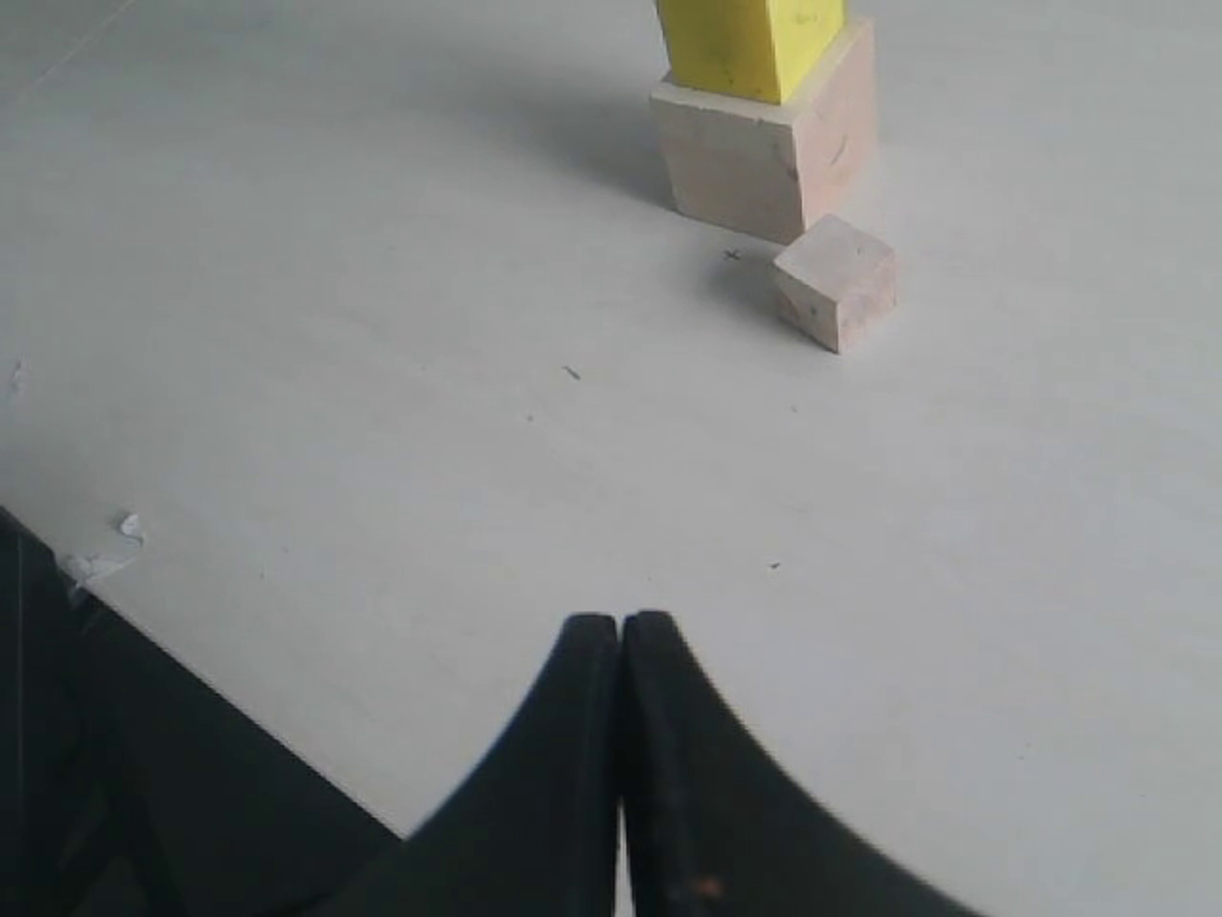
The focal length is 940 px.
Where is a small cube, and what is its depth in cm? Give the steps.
Pixel: (839, 281)
Edges: (790, 322), (878, 240)
Span in the image = √((878 - 790)² + (322 - 240)²) = 120 px
Physical span ≈ 5.4 cm
Depth = focal length · physical span / span in the image = 940 · 5.4 / 120 = 42.3 cm
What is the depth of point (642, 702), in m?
0.093
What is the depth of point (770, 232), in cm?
49.2
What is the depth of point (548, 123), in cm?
60.3
